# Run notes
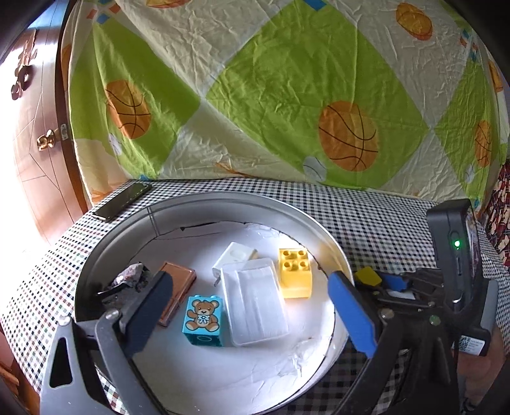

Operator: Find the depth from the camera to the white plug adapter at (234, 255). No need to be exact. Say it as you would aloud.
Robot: Nine inches.
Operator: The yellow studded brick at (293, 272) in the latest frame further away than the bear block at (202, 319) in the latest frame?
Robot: Yes.
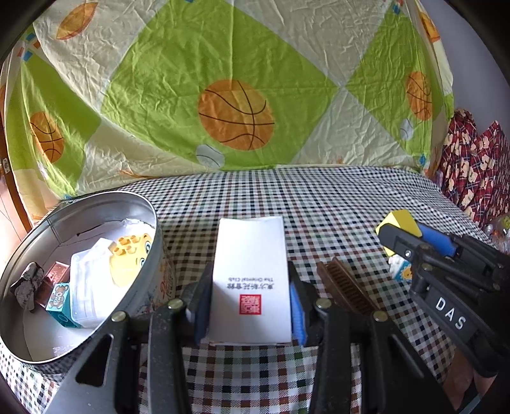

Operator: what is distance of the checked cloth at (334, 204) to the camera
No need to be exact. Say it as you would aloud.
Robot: Twelve inches.
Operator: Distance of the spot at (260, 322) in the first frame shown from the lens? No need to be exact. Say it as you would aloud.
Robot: Six inches.
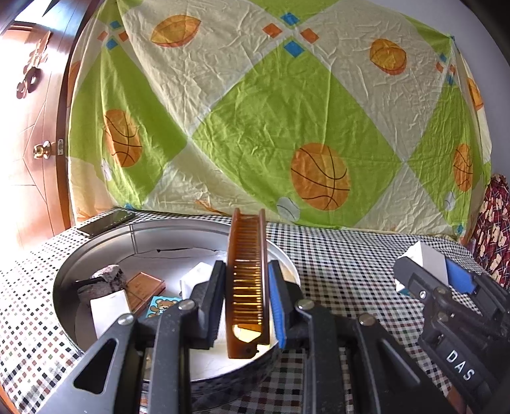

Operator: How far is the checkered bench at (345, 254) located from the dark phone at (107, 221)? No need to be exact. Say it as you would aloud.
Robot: Twenty-two inches.
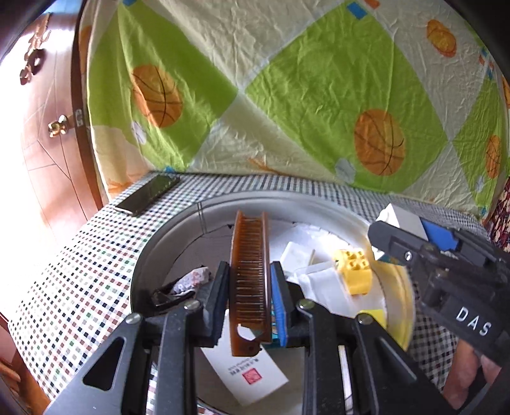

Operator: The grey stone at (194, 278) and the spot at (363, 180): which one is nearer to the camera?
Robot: The grey stone at (194, 278).
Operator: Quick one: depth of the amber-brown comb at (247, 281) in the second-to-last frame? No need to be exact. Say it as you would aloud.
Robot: Four inches.
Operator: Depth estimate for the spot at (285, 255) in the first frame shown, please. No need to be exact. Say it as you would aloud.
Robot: Eight inches.
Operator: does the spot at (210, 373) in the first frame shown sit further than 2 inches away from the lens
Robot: Yes.
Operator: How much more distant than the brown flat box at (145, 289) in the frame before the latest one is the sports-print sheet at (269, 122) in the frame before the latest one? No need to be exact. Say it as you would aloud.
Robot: Nine inches.
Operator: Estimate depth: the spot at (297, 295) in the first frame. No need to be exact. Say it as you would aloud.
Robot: Seven inches.
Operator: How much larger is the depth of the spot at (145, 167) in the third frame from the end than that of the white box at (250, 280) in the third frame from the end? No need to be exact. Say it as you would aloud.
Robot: Twelve inches.
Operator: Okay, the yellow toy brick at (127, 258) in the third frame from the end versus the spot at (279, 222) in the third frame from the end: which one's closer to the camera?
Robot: The spot at (279, 222) in the third frame from the end.
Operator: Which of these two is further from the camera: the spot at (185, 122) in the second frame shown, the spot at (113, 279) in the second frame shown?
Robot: The spot at (185, 122) in the second frame shown.
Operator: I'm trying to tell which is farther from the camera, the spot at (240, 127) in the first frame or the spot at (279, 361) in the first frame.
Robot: The spot at (240, 127) in the first frame.
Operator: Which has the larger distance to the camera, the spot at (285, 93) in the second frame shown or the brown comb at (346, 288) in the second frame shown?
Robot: The spot at (285, 93) in the second frame shown.
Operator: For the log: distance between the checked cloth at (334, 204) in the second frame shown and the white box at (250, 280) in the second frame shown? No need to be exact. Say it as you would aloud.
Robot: Ten inches.
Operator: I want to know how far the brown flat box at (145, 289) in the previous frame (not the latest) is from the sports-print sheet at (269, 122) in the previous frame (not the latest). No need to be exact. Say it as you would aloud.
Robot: Fifteen inches.
